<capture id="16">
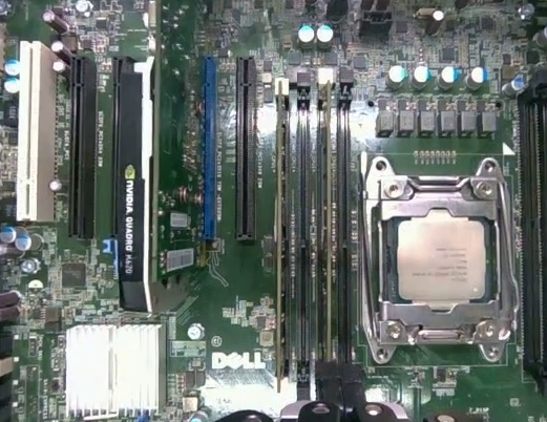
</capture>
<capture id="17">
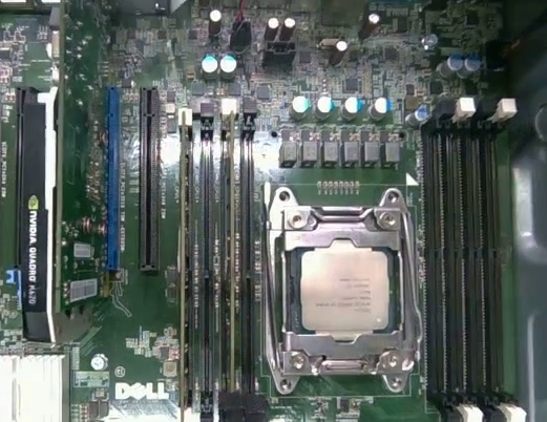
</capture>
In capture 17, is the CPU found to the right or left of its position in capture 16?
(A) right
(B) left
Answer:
(B) left
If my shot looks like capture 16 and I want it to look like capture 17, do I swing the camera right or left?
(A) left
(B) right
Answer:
(B) right
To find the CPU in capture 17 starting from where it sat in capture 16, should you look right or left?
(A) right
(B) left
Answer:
(B) left
